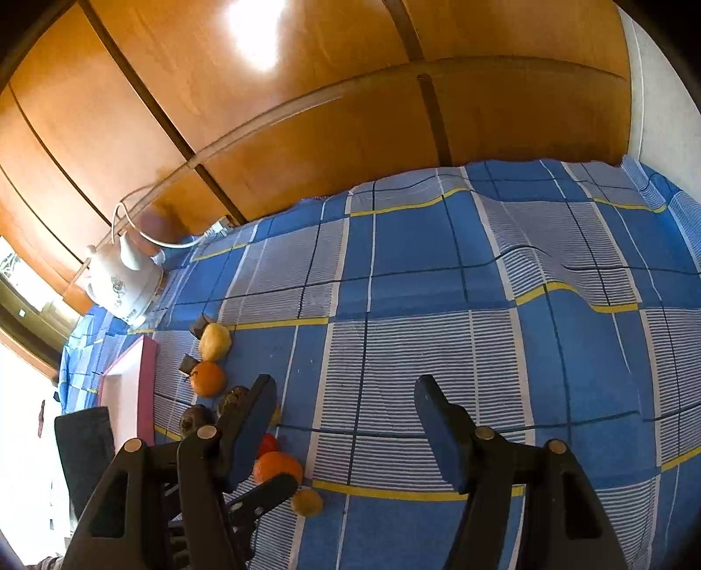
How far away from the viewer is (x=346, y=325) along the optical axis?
0.260 meters

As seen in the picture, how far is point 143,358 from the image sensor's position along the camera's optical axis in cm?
32.4

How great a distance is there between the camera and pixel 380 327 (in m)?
0.245

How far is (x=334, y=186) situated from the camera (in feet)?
1.354

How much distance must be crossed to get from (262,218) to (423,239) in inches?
12.90

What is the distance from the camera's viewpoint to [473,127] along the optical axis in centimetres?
29.2

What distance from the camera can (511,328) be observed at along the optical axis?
195mm

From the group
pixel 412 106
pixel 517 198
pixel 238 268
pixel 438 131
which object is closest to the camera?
pixel 517 198

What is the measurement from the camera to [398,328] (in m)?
0.238

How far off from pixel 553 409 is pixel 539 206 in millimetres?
231

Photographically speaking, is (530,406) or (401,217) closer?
(530,406)

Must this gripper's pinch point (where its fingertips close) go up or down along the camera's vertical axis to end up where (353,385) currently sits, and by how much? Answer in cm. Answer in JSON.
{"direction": "down", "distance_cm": 3.2}

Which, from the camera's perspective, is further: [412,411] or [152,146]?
[152,146]

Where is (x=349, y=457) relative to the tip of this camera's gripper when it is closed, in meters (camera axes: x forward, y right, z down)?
(0.059, 0.002, 0.084)

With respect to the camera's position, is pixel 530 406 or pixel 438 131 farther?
pixel 438 131

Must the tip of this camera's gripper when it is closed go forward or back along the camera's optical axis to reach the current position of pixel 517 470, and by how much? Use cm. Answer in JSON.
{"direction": "back", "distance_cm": 7.3}

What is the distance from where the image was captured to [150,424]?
271 mm

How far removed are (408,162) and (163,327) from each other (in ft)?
1.586

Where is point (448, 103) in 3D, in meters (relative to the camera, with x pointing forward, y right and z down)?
(0.270, 0.142, -0.276)

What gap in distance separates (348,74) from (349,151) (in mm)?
125

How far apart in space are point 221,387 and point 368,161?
0.371 m

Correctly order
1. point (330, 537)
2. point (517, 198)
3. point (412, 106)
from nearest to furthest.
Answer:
1. point (330, 537)
2. point (517, 198)
3. point (412, 106)

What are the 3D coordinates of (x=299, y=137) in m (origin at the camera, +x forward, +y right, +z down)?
(0.343, -0.068, -0.252)

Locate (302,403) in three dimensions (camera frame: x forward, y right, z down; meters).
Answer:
(0.232, -0.039, 0.089)

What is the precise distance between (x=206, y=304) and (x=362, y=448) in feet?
1.022

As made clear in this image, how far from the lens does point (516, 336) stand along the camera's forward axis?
18.9 cm

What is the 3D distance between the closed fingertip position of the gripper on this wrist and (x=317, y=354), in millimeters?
129
